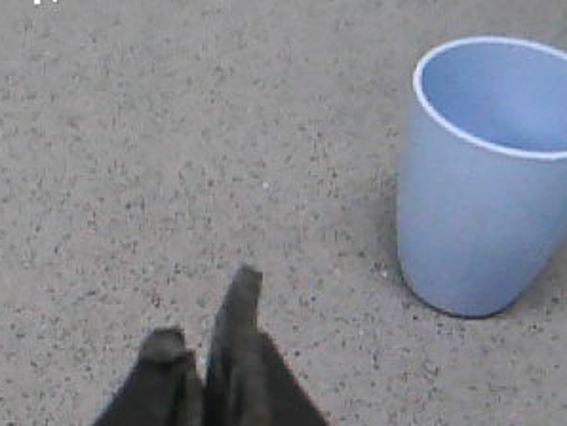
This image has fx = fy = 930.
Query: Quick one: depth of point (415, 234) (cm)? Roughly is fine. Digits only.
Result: 40
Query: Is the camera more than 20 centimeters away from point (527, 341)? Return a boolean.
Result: true
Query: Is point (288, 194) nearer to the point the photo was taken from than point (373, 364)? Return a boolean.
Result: false
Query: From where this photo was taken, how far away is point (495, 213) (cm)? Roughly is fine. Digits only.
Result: 36
